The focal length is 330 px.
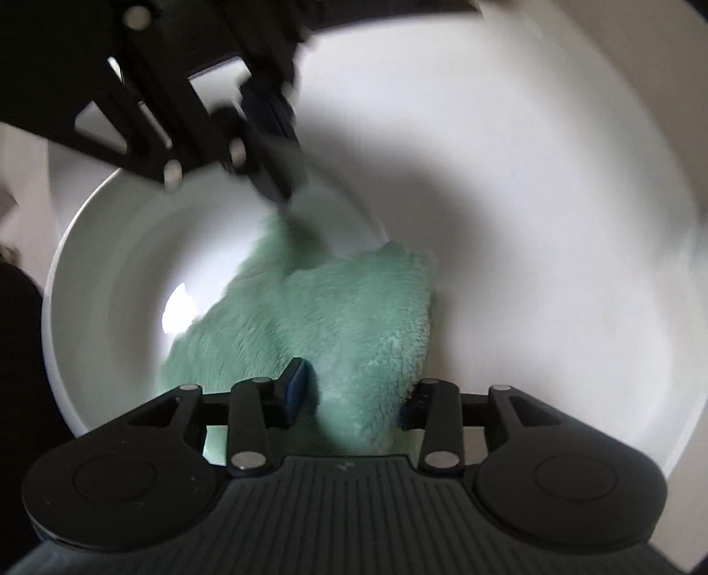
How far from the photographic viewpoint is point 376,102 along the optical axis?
0.786 feet

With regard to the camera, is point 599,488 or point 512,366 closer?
point 599,488

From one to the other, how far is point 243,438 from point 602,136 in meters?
0.448

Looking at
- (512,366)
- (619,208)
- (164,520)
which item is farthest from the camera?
(619,208)

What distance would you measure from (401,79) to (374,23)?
0.309 ft

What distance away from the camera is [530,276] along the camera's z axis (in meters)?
0.234

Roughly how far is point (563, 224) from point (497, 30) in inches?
10.65

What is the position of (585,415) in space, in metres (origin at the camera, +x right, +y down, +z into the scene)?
(0.210, 0.109, 0.224)

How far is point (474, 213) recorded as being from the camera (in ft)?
0.769

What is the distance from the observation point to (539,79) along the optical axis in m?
0.276

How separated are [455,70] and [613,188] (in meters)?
0.214

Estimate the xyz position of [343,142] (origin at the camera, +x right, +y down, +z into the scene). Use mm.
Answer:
(-4, -114, 230)

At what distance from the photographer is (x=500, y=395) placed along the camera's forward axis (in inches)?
3.30

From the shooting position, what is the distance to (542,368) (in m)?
0.224

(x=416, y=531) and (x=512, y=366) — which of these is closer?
(x=416, y=531)

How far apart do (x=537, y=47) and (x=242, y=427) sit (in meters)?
0.498

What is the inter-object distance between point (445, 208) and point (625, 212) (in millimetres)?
240

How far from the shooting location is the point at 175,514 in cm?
3.9

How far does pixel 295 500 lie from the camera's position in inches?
1.82

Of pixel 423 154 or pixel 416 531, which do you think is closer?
pixel 416 531

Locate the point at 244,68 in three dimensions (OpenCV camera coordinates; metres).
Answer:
(-0.093, -0.200, 0.232)

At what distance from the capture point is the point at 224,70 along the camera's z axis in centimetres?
23.0

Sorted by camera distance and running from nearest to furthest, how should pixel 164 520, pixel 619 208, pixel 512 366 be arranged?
pixel 164 520, pixel 512 366, pixel 619 208
